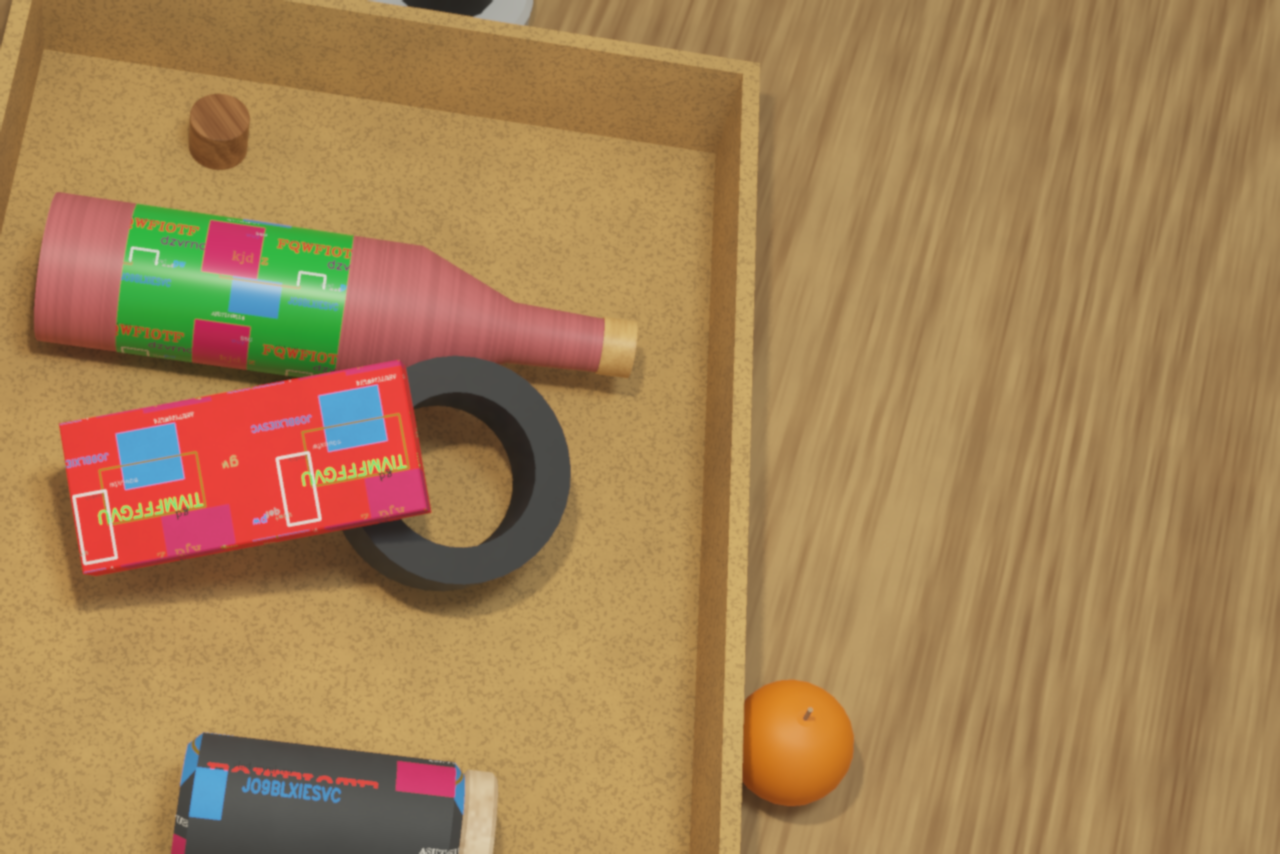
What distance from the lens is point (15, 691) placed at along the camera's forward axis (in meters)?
1.142

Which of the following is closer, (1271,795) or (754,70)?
(1271,795)

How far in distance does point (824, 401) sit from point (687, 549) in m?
0.128

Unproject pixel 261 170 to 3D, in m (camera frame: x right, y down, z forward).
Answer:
(-0.208, -0.141, 1.325)

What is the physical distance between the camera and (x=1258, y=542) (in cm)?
132.4

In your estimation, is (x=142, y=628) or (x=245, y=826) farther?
(x=142, y=628)

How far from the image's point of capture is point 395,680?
1.181 meters

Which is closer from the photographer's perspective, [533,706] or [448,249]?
[533,706]

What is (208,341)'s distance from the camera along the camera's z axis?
120.7 centimetres

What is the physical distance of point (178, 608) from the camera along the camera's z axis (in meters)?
1.180

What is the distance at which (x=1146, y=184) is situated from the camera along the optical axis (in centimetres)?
144.4

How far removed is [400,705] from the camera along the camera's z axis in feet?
3.855

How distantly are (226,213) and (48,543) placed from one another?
22.1cm

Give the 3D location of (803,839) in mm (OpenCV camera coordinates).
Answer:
(80, 202, 1181)

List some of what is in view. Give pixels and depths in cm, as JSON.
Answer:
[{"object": "bottle", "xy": [286, 297], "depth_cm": 120.1}]

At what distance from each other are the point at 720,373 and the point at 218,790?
359 millimetres

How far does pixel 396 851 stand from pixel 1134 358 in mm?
543

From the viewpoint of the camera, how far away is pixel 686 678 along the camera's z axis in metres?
1.212
